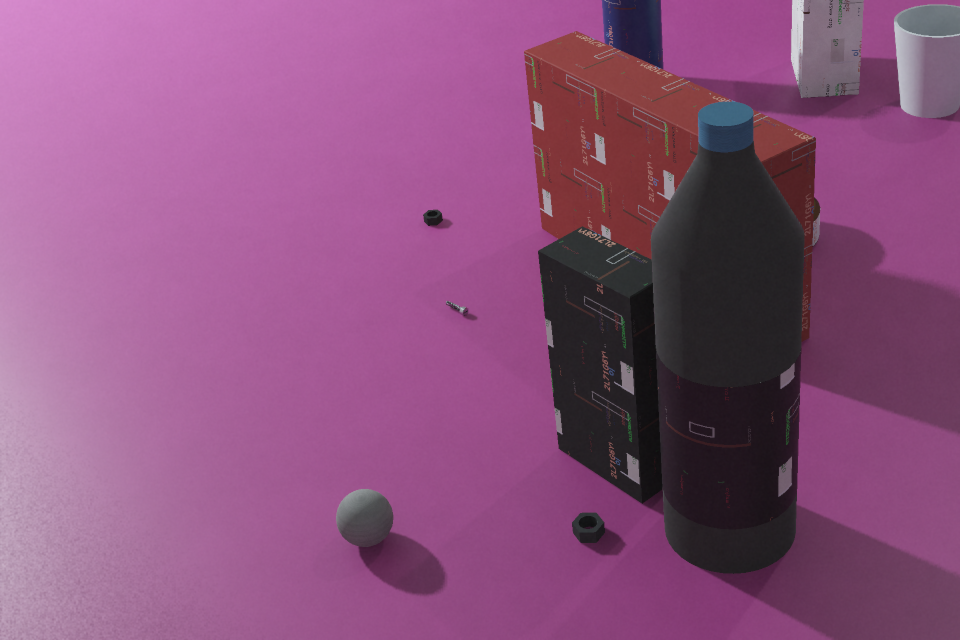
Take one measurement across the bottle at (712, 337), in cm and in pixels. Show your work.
Actual size ~ 8.5 cm
Edge pixels: (655, 337), (801, 337)
Apparent size = 801 - 655 = 146 px
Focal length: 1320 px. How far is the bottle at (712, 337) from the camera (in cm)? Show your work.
Distance from the camera = focal length * actual size / apparent size = 1320 * 8.5 / 146 = 76.8 cm
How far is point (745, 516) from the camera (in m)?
0.838
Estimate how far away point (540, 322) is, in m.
1.127
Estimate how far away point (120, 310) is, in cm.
121.9
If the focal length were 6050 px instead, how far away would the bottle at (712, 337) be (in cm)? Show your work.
Distance from the camera = focal length * actual size / apparent size = 6050 * 8.5 / 146 = 352.2 cm
